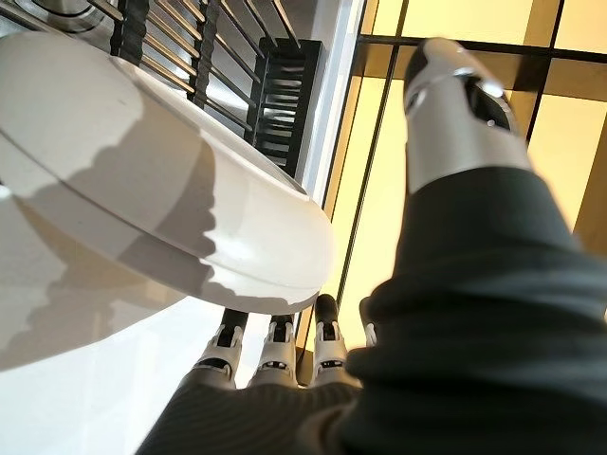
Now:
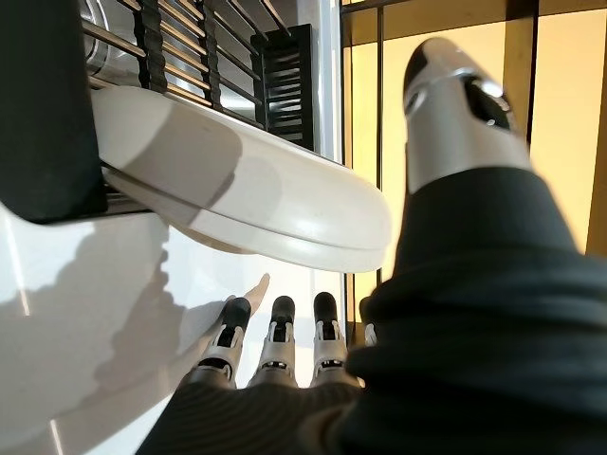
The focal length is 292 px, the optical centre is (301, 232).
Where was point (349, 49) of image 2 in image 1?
[359, 79]
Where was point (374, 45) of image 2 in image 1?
[382, 80]
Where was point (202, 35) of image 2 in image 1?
[201, 19]
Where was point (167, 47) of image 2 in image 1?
[154, 20]
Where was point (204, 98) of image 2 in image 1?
[188, 83]
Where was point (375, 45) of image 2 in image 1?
[383, 80]
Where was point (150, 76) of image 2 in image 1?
[122, 42]
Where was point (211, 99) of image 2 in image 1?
[195, 85]
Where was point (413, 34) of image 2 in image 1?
hidden
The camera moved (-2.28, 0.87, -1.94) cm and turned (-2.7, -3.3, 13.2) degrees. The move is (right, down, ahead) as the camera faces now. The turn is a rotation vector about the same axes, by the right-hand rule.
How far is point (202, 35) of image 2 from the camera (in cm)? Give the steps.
In image 1: (201, 19)
Lens distortion: small
Corrected for the turn = (201, 19) rotated by (2.7, 3.3, -13.2) degrees = (169, 30)
Shift in x = 169 - 202 = -33 px
Pixels from centre = 169 - 301 = -132 px
Depth = (focal length · move right - pixels from centre · move ahead) / shift = (292 · (-2.28) - (-132) · (-1.94)) / (-33) = (-665.76 - 256.08) / (-33) = -921.84 / (-33) = 27.9 cm
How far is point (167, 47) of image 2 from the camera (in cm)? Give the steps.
In image 1: (154, 20)
Lens distortion: small
Corrected for the turn = (154, 20) rotated by (2.7, 3.3, -13.2) degrees = (124, 44)
Shift in x = 124 - 167 = -43 px
Pixels from centre = 124 - 301 = -177 px
Depth = (focal length · move right - pixels from centre · move ahead) / shift = (292 · (-2.28) - (-177) · (-1.94)) / (-43) = (-665.76 - 343.38) / (-43) = -1009.14 / (-43) = 23.5 cm
